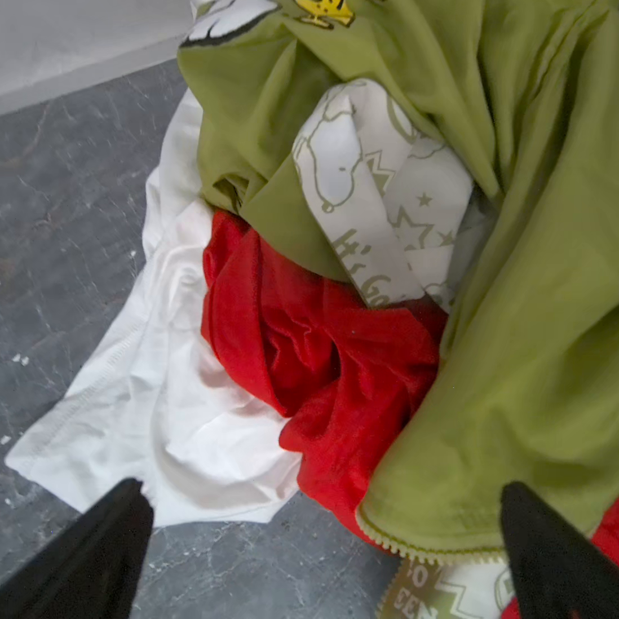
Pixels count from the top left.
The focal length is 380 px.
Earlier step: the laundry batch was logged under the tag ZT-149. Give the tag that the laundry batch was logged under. The laundry batch was logged under the tag ZT-149.
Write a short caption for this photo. A crumpled pile of colourful fabric lies on a dark grey marbled surface between two gripper fingers.
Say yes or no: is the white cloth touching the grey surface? Yes, the white cloth is lying on the grey surface.
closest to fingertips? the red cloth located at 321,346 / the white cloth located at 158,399 The red cloth.
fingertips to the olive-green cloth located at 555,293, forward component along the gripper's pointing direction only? ~3 in.
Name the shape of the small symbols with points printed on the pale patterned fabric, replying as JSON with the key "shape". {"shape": "star"}
